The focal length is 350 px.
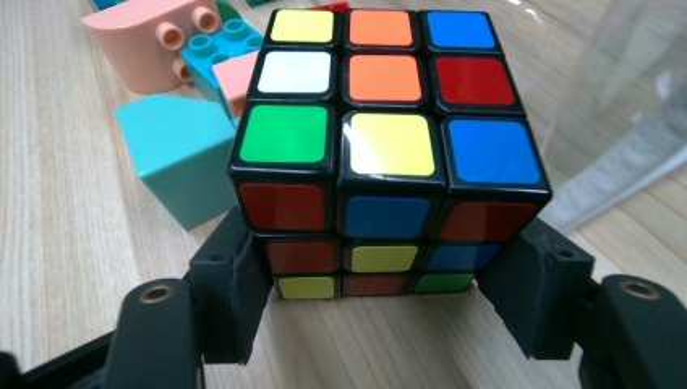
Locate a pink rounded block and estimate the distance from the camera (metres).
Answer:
(153, 42), 0.143 metres

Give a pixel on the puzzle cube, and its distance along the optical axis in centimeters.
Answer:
(381, 154), 6.0 centimeters

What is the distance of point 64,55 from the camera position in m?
0.176

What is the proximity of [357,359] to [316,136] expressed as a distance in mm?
67

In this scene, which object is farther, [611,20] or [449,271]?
[611,20]

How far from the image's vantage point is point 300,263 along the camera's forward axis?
78 mm

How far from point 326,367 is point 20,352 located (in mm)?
89

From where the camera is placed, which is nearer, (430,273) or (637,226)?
(430,273)

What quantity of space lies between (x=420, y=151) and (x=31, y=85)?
196 millimetres

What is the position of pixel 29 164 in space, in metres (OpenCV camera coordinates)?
(-0.124, -0.012, 0.139)

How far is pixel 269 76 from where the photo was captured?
7.0 centimetres

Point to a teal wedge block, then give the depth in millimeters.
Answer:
(174, 158), 97 millimeters

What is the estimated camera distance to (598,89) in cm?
15.2

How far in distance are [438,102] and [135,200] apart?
0.375ft

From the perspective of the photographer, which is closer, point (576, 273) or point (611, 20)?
point (576, 273)

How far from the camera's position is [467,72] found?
0.236 feet

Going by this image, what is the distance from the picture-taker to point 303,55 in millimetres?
74

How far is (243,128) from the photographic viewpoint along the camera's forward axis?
2.44 inches

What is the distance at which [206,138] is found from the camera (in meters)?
0.101

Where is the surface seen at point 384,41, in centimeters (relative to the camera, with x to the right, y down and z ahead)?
(0.9, -3.4, 7.7)
